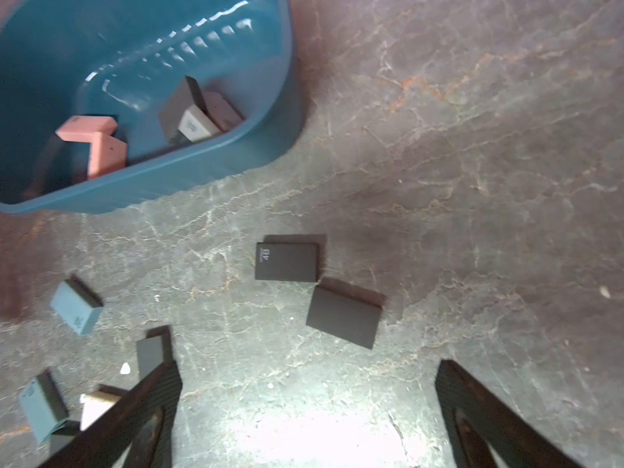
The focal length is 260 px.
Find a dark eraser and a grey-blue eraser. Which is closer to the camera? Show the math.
Dark eraser: at (341, 316), depth ≈ 16.8 cm
Grey-blue eraser: at (76, 306), depth ≈ 22.3 cm
Depths: 16.8 < 22.3
Closer: dark eraser
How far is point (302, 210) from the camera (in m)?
0.193
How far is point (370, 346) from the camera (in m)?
0.161
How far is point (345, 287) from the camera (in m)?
0.179
